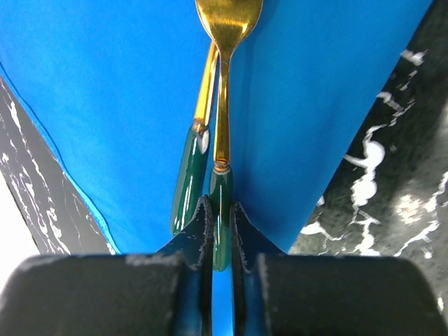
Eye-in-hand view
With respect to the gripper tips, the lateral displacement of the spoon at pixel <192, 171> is 16 mm left.
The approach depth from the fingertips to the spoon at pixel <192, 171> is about 9 mm.
